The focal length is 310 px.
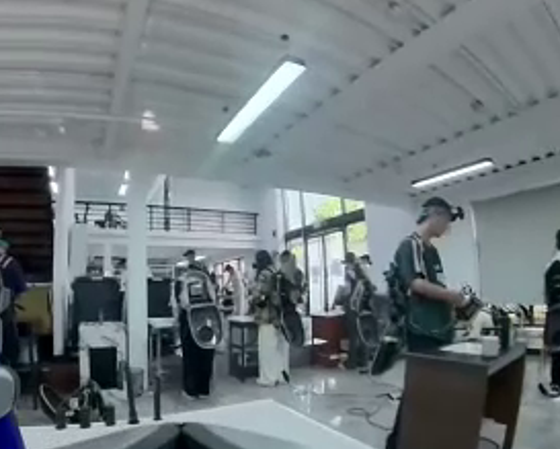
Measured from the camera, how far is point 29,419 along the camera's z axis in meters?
1.636

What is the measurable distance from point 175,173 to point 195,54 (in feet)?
5.815

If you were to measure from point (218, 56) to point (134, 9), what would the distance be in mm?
876

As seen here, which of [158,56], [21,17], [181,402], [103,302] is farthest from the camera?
[103,302]

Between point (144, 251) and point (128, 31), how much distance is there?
234.6 centimetres

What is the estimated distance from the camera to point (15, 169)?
300.1 centimetres

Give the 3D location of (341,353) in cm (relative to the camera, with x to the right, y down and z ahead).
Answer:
(96.2, 184.5, 441.9)

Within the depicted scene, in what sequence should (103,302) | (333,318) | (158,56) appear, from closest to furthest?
(158,56) → (103,302) → (333,318)

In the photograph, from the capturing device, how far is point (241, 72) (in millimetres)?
2550

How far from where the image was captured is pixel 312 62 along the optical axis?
2518mm

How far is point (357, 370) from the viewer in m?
4.081

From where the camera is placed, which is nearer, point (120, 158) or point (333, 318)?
point (120, 158)

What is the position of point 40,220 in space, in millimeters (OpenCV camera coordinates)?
(-3234, -146, 3406)

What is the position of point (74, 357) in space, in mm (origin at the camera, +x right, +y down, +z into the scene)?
(-2222, 1485, 2711)

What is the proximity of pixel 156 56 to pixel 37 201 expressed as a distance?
273.6 cm

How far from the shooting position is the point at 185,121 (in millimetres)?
3180

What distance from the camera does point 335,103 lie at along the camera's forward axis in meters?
3.059

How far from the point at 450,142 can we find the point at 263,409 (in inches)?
161.26

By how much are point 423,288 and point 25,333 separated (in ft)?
11.624

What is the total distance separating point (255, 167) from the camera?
14.466 feet

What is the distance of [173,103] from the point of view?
2813 millimetres

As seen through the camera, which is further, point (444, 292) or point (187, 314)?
point (187, 314)

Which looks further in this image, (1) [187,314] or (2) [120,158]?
(2) [120,158]
